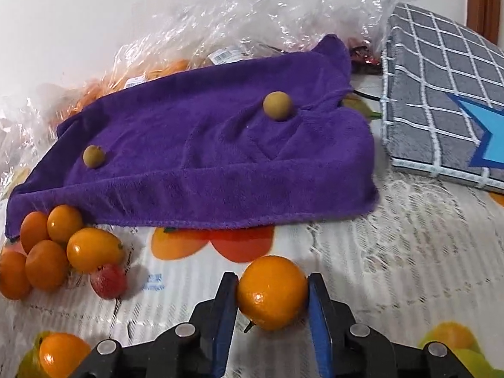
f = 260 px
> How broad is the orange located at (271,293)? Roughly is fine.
0.03 metres
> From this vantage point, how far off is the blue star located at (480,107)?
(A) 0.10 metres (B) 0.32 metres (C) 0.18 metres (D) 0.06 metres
C
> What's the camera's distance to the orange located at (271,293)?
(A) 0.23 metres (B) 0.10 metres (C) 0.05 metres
B
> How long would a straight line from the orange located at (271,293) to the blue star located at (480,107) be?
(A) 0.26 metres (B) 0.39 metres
A
